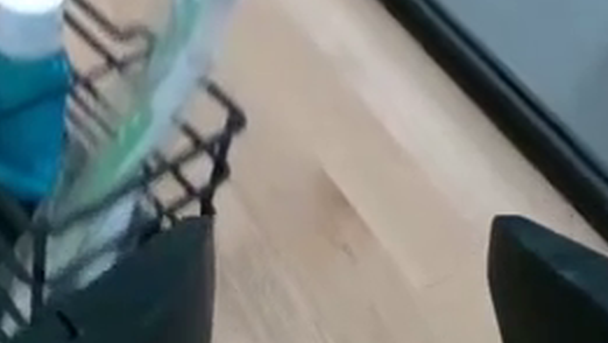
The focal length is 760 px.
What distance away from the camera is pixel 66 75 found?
24.9 centimetres

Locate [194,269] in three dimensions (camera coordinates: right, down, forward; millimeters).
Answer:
(-13, 11, 88)

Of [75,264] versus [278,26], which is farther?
[278,26]

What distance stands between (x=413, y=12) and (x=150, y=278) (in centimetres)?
38.5

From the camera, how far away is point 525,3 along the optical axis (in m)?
2.221

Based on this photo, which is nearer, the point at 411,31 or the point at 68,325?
the point at 68,325

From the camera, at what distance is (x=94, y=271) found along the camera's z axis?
0.705ft

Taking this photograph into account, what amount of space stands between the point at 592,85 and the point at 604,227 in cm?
179.8

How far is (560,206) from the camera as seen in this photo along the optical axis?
38.3 centimetres

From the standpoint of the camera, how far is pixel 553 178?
390 millimetres

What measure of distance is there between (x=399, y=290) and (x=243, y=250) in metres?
0.068

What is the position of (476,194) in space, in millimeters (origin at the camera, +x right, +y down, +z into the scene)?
(84, 11, 373)

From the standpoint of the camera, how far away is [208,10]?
15.7 centimetres

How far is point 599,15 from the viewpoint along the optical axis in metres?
2.295

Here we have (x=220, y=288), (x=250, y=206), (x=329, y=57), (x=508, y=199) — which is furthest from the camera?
(x=329, y=57)

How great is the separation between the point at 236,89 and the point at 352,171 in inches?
2.85

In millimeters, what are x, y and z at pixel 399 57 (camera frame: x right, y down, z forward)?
(55, -66, 430)

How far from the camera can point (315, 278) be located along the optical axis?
0.314 meters

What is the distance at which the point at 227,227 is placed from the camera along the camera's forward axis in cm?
32.0

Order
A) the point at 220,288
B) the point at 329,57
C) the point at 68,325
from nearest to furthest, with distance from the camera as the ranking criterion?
the point at 68,325 < the point at 220,288 < the point at 329,57

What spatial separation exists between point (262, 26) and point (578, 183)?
7.32 inches

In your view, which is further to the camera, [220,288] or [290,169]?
[290,169]

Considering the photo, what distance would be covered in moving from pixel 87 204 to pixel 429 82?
0.881ft
